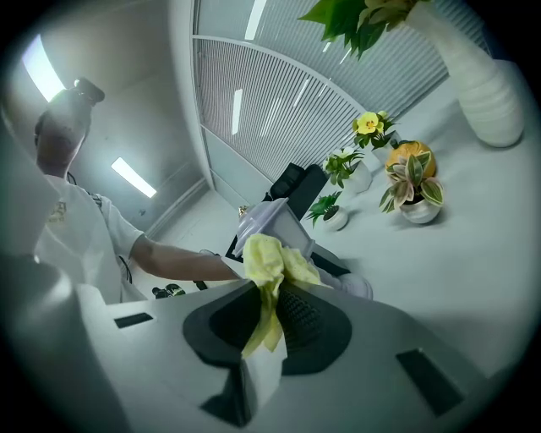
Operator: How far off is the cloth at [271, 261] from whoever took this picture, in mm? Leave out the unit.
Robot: 100
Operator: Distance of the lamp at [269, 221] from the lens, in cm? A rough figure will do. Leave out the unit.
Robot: 11
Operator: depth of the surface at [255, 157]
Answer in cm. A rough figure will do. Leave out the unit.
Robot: 134
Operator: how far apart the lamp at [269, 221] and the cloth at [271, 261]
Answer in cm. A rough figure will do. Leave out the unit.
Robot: 3
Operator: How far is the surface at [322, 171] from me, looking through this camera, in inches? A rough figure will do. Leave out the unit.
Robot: 34
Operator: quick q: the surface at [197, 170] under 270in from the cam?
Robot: yes
